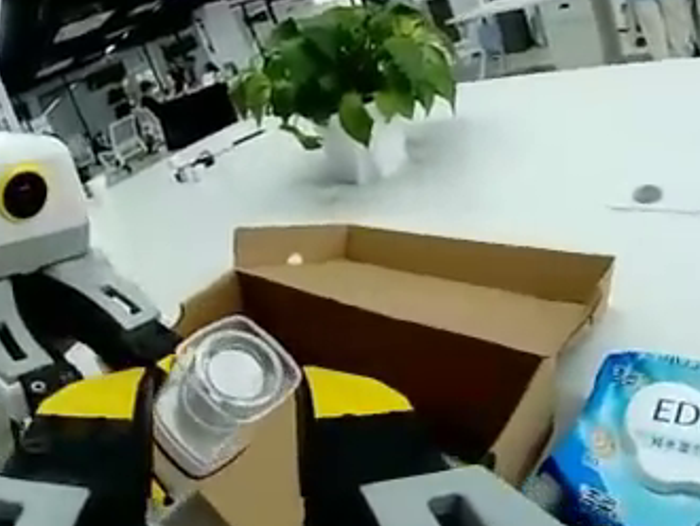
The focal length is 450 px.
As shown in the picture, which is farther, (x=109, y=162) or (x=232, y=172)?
(x=109, y=162)

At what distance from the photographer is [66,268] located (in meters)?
0.18

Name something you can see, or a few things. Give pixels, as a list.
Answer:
- white tabletop (645, 153)
- blue wipes pack (688, 450)
- brown cardboard shoe box (433, 312)

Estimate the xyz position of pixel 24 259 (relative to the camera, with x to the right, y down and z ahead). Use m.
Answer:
(-0.144, 0.004, 0.164)

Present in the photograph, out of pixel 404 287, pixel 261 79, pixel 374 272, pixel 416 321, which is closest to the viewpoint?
pixel 416 321

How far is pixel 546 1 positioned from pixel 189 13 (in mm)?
4655

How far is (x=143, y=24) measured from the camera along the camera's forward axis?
4982 millimetres

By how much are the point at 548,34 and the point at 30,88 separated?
622.4cm

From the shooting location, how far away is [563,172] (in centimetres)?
54.2

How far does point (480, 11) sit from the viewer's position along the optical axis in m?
3.09

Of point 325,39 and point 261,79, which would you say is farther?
point 261,79

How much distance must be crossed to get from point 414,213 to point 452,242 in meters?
0.18

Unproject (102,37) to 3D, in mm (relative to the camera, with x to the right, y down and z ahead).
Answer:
(-3294, -3077, 4858)

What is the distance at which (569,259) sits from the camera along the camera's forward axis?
0.34 metres

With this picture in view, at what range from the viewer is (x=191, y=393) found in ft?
0.33

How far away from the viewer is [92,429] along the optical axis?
0.237 ft

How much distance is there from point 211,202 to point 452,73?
57.0 centimetres

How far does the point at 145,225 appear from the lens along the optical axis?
0.92m
